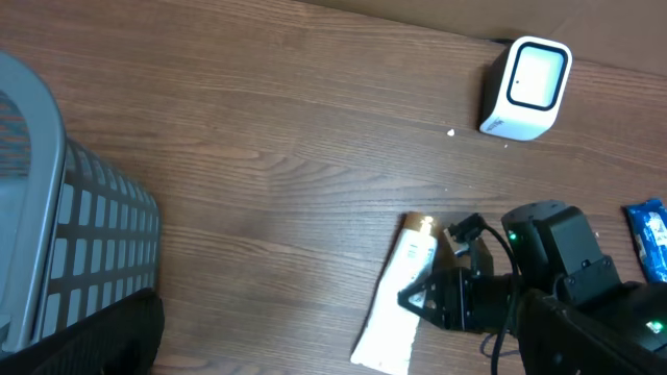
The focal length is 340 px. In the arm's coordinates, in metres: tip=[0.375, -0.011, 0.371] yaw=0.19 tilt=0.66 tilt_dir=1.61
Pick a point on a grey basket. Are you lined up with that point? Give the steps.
Grey basket: pixel (79, 214)
Where the gripper would land, going straight down: (302, 265)
Error right in the picture ≈ -0.165 m
Error up in the picture ≈ 0.042 m
Picture right, in the arm's axes = (cos(yaw), sin(yaw)) = (cos(0.19), sin(0.19)) = (0.982, 0.189)
Picture up, in the arm's axes = (-sin(yaw), cos(yaw)) = (-0.189, 0.982)
Move = error right · picture right + error up · picture up = -0.165 · (0.982, 0.189) + 0.042 · (-0.189, 0.982) = (-0.170, 0.010) m
Target = tip + move = (0.375, -0.011) + (-0.170, 0.010) = (0.205, -0.001) m
Distance to move = √((-0.170)² + 0.010²) = 0.170 m
Lined up (within 0.02 m)? 0.170 ≥ 0.02, so no
